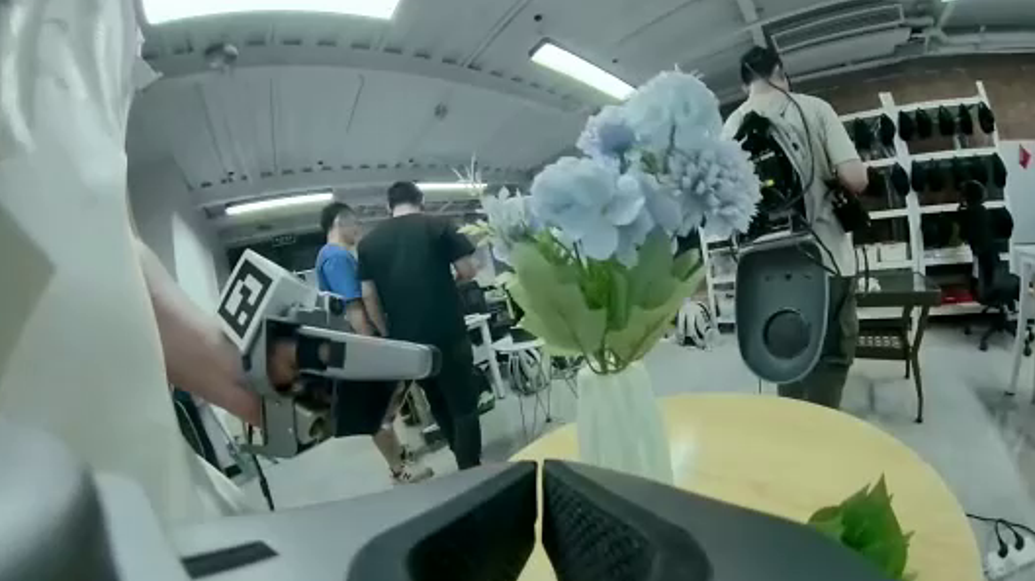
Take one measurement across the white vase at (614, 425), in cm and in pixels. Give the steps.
Physical size ≈ 6.0 cm
Edges: (578, 430), (662, 420)
Size in the image = √((662 - 578)² + (430 - 420)²) = 85 px
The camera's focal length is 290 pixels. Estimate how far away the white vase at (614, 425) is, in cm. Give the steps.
Depth = focal length · physical size / size in the image = 290 · 6.0 / 85 = 20.5 cm
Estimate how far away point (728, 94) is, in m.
2.52
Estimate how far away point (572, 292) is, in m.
0.17
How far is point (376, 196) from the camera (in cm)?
403.0
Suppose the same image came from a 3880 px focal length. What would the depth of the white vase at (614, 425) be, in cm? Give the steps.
Depth = focal length · physical size / size in the image = 3880 · 6.0 / 85 = 273.9 cm
